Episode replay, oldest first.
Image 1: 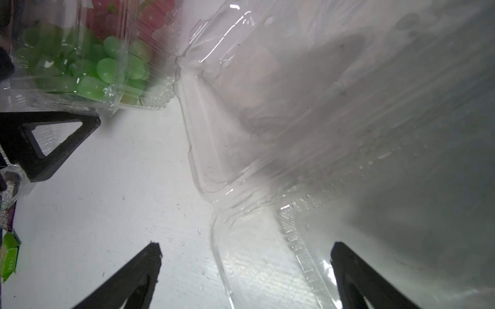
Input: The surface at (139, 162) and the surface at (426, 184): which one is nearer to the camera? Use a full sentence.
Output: Comparing how far the surface at (139, 162) and the surface at (426, 184) are from the camera, the nearer is the surface at (426, 184).
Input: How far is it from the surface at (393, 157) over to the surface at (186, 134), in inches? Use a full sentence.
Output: The Euclidean distance from the surface at (393, 157) to the surface at (186, 134) measures 6.4 inches.
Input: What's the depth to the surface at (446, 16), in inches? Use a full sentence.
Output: In this image, the depth of the surface at (446, 16) is roughly 3.7 inches.
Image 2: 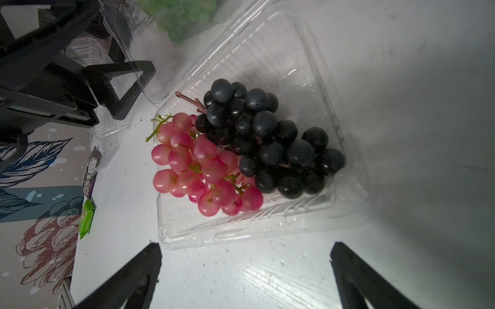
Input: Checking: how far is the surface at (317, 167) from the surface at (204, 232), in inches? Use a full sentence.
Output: The distance separating the surface at (317, 167) and the surface at (204, 232) is roughly 6.0 inches.
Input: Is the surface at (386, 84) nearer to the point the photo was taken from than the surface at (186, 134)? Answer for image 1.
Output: yep
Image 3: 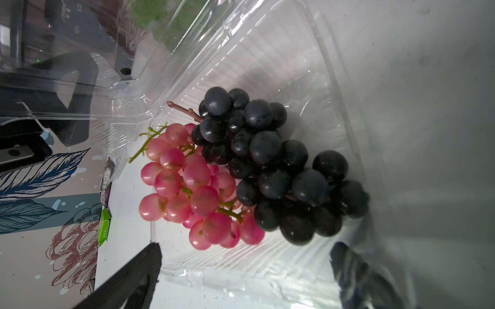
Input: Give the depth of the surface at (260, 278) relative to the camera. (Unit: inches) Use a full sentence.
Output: Seen from the camera, the surface at (260, 278) lies at a depth of 5.6 inches.
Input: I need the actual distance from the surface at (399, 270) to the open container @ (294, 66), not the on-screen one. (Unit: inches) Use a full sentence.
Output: The straight-line distance between the surface at (399, 270) and the open container @ (294, 66) is 5.2 inches.
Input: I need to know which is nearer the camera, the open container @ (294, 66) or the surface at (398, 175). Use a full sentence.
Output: When the open container @ (294, 66) and the surface at (398, 175) are compared by distance to the camera, the closer is the surface at (398, 175).
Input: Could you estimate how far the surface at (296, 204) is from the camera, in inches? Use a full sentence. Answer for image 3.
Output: The z-distance from the camera to the surface at (296, 204) is 3.8 inches.
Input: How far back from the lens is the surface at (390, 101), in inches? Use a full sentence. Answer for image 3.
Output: The surface at (390, 101) lies at roughly 3.7 inches from the camera.
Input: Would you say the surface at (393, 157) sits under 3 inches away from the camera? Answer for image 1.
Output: nope
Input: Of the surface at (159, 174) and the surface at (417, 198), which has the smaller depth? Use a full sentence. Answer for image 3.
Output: Comparing the surface at (159, 174) and the surface at (417, 198), the smaller distance from the camera belongs to the surface at (417, 198).
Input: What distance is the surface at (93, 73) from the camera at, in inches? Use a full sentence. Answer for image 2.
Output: Judging by eye, the surface at (93, 73) is 8.4 inches from the camera.
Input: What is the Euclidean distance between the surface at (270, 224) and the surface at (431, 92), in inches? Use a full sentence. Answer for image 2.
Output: In the real scene, the surface at (270, 224) and the surface at (431, 92) are separated by 5.5 inches, point to point.
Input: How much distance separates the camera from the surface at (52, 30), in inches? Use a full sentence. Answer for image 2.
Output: The distance from the camera to the surface at (52, 30) is 4.5 inches.
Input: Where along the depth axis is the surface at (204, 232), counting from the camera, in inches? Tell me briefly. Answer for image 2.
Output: The depth of the surface at (204, 232) is 8.1 inches.
